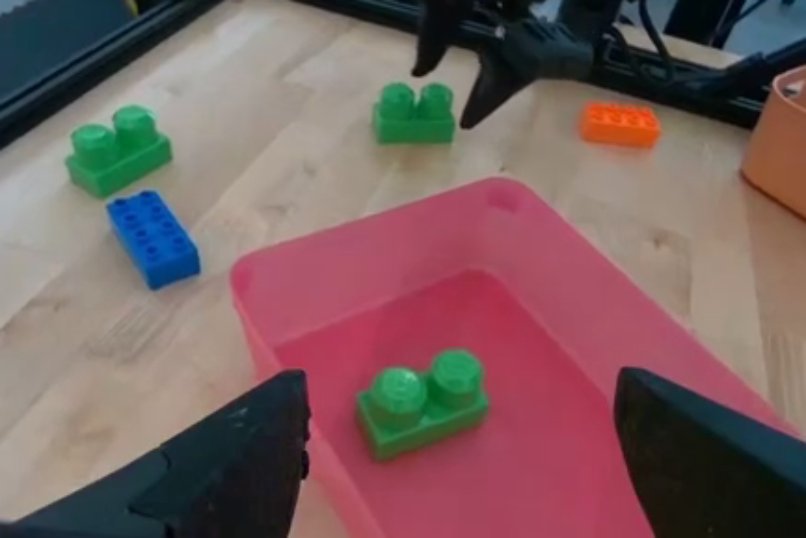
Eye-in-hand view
**Question:** In three-dimensional space, how far apart are the pink tray at (496,520) and the green brick at (412,120)?
Options: 19.5 inches | 8.0 inches | 30.4 inches | 12.5 inches
**Answer:** 12.5 inches

**Question:** Guess the length of the green block at (120,153).
Options: 2.5 inches | 5.2 inches | 3.6 inches
**Answer:** 2.5 inches

**Question:** Tell me the distance from the viewpoint to the green block at (120,153).
Options: 10.8 inches | 33.4 inches | 23.0 inches | 15.8 inches
**Answer:** 15.8 inches

